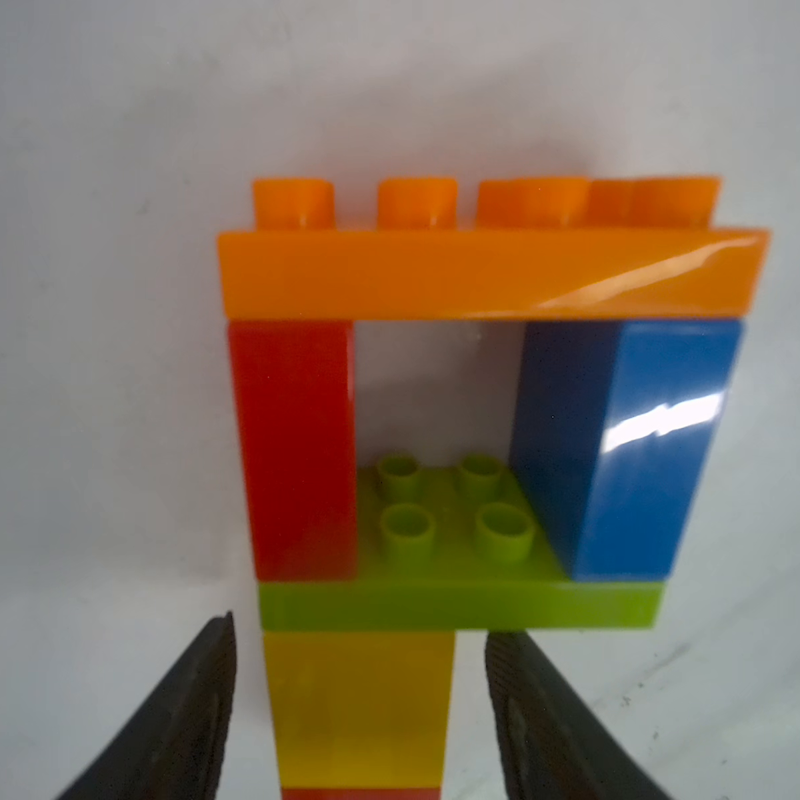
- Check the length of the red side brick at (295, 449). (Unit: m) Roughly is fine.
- Approximately 0.04 meters
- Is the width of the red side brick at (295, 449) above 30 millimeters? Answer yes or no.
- No
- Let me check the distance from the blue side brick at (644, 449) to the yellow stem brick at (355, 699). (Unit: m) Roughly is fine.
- Approximately 0.06 meters
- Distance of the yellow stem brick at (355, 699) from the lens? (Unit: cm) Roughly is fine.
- Approximately 8 centimeters
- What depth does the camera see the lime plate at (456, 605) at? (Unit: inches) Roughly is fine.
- Approximately 3 inches
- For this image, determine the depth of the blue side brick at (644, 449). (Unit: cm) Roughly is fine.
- Approximately 6 centimeters
